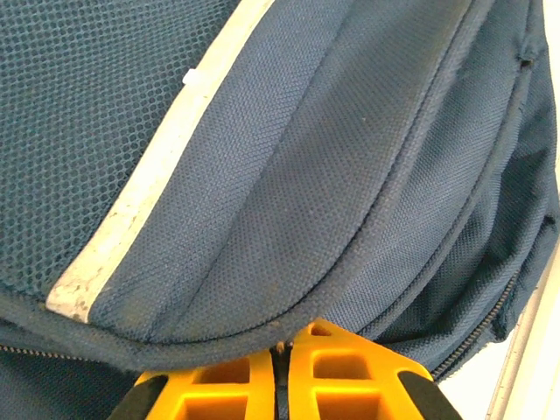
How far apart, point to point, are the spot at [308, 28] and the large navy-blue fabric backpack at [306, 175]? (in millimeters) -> 44
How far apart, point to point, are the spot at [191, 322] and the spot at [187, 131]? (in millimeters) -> 42
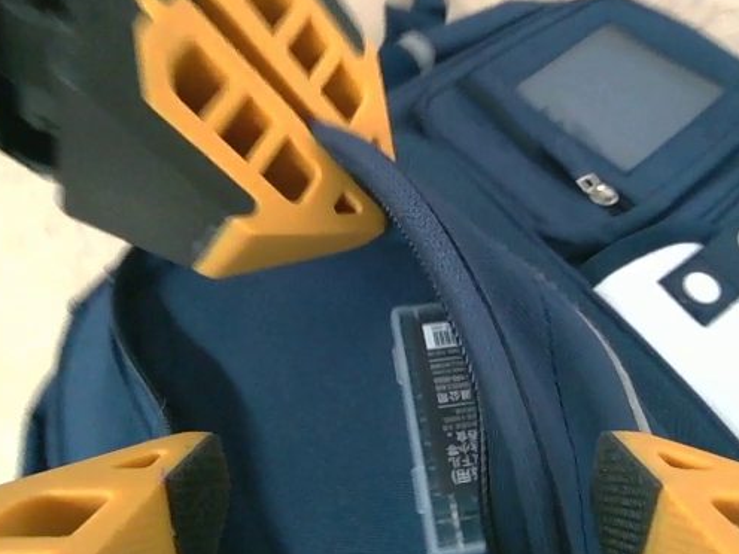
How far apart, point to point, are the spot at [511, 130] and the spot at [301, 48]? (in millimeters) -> 203
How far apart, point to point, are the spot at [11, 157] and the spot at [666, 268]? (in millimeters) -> 230
